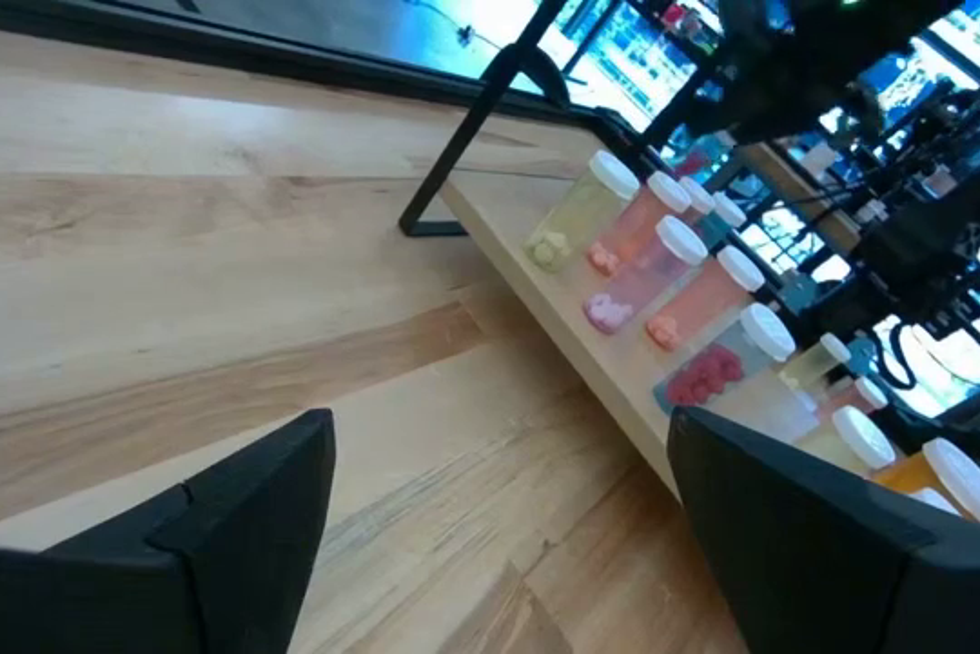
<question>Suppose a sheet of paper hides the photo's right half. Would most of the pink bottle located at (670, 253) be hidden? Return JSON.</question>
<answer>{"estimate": "yes"}</answer>
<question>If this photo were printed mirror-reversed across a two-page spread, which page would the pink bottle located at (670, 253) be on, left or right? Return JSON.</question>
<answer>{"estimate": "left"}</answer>
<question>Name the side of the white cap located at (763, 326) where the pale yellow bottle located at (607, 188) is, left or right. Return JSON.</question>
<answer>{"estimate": "left"}</answer>
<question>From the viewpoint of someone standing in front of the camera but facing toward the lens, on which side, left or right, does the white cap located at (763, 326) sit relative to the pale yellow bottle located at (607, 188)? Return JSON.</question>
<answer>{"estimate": "left"}</answer>
